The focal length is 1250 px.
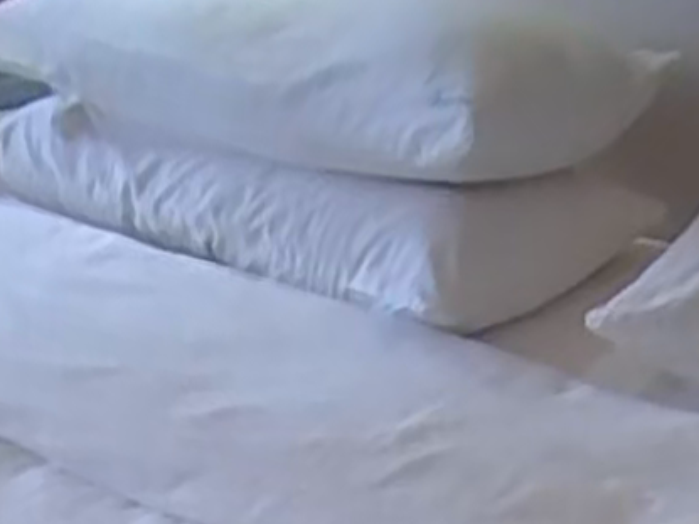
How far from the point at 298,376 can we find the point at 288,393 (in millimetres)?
29

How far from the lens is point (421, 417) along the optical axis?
1023mm

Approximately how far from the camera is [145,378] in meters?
1.099

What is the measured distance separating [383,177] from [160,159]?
35.2 centimetres

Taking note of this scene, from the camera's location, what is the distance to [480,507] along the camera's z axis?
90.6 cm

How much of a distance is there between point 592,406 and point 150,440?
373 millimetres

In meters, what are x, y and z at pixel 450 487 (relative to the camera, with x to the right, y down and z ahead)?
(0.076, 0.170, 0.937)

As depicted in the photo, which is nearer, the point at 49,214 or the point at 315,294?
the point at 315,294

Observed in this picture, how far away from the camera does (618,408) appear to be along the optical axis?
106.8 centimetres

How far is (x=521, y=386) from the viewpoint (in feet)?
3.537

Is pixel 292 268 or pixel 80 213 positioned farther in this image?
pixel 80 213

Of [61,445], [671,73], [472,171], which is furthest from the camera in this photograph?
[671,73]

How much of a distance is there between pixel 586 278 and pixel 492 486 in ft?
2.084

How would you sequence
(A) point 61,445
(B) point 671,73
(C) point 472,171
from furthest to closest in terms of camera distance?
1. (B) point 671,73
2. (C) point 472,171
3. (A) point 61,445

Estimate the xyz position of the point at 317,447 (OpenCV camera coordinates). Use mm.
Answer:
(-25, 148, 994)

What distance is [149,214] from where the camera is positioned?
4.833ft

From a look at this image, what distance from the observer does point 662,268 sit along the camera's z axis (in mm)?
1137

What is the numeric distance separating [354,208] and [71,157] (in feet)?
1.438

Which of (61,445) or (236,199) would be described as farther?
(236,199)

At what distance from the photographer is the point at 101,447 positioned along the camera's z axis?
1018 millimetres

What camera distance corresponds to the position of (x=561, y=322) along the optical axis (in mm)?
1258

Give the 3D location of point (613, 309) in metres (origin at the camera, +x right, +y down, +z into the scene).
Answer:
(0.235, 0.042, 1.101)

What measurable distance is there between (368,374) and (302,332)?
0.126 m
